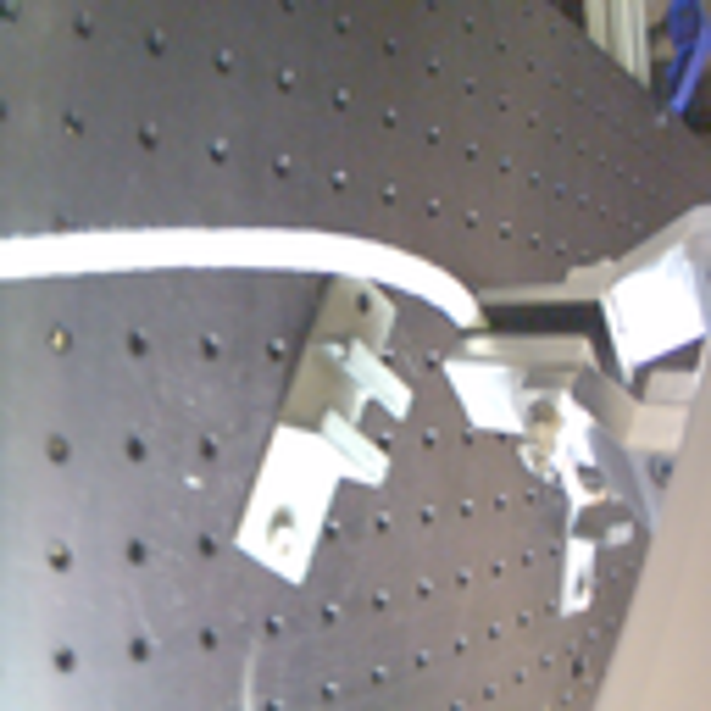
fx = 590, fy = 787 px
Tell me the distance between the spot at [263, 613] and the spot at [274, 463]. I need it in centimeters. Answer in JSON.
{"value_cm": 4.1}
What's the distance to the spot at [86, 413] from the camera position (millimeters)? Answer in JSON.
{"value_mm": 165}
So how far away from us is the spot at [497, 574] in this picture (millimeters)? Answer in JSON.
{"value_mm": 274}
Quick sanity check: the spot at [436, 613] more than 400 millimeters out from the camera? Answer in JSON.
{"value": false}
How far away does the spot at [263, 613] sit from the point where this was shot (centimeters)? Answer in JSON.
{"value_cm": 19.9}
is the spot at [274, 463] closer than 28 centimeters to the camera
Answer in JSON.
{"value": true}
